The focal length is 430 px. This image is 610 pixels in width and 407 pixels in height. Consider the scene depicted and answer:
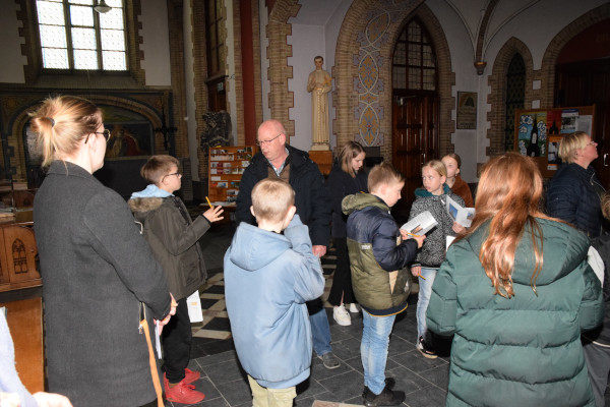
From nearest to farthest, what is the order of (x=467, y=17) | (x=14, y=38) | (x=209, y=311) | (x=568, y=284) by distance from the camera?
(x=568, y=284)
(x=209, y=311)
(x=467, y=17)
(x=14, y=38)

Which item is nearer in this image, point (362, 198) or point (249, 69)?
point (362, 198)

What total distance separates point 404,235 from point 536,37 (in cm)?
904

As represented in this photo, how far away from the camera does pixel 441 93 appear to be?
10.1 meters

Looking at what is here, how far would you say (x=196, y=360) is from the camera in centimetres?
331

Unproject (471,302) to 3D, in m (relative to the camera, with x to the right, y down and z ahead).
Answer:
(0.57, 0.34, 1.47)

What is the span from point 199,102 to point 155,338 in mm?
11871

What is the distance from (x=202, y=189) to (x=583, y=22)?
33.7 feet

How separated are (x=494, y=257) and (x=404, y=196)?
27.8ft

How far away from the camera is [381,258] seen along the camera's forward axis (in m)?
2.28

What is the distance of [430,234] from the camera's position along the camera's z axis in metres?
2.99

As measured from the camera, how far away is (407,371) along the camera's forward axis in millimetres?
2998

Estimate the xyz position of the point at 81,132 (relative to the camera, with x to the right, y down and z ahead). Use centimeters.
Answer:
(-77, -24, 146)

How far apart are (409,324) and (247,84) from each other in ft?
24.0

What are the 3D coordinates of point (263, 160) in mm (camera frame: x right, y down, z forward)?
(-307, -322, 3170)

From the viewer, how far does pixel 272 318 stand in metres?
1.79

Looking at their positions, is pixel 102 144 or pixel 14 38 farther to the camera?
pixel 14 38

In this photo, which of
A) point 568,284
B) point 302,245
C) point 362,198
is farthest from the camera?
point 362,198

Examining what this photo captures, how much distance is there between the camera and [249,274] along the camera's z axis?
180 centimetres

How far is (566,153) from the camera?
3219mm

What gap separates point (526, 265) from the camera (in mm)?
1369

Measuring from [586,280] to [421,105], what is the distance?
9.13 m
